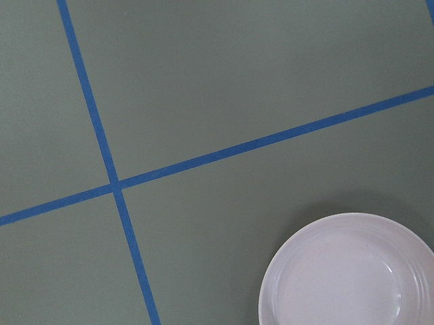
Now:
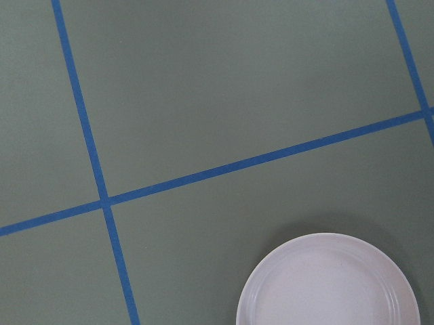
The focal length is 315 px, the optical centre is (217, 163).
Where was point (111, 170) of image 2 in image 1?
[121, 152]
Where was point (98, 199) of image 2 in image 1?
[108, 183]
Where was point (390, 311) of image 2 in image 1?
[418, 292]
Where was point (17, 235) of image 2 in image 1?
[24, 223]
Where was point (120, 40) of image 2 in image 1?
[125, 12]
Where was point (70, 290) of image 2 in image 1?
[82, 278]
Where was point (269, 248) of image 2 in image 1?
[290, 230]
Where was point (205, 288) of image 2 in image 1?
[224, 273]
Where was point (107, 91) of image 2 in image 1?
[113, 67]
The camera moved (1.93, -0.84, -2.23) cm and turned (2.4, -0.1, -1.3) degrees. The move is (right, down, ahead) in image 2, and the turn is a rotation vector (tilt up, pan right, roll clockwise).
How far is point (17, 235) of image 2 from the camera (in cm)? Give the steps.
Match in image 1: (24, 223)
Lens distortion: small
With the camera's turn undone = (24, 223) rotated by (-2.4, 0.1, 1.3) degrees = (22, 232)
Shift in x = 22 - 17 = 5 px, too small to triangulate
Depth by eye ≈ 37.4 cm
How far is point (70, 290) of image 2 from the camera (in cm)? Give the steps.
Match in image 1: (82, 278)
Lens distortion: small
With the camera's turn undone = (82, 278) rotated by (-2.4, 0.1, 1.3) degrees = (78, 290)
Shift in x = 78 - 70 = 8 px, too small to triangulate
Depth by eye ≈ 36.9 cm
